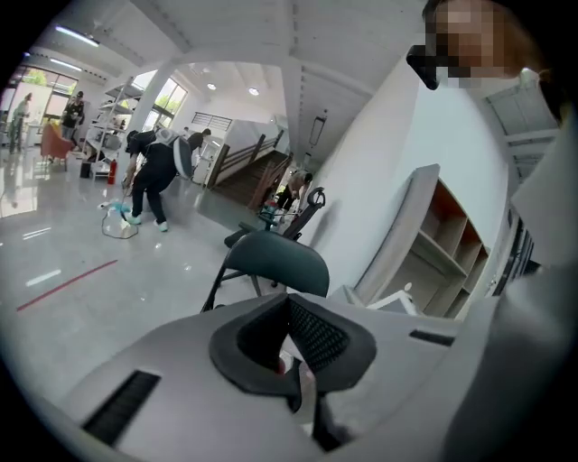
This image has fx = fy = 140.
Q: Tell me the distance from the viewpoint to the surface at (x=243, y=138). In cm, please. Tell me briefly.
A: Close to 368 cm.
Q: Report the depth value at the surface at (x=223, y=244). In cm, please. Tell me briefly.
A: Around 167 cm.
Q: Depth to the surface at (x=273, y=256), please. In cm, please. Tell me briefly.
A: Looks like 52 cm.
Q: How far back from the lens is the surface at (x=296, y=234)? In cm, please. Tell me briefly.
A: 114 cm, roughly.
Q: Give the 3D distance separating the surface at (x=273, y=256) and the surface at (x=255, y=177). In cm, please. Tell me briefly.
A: ~435 cm
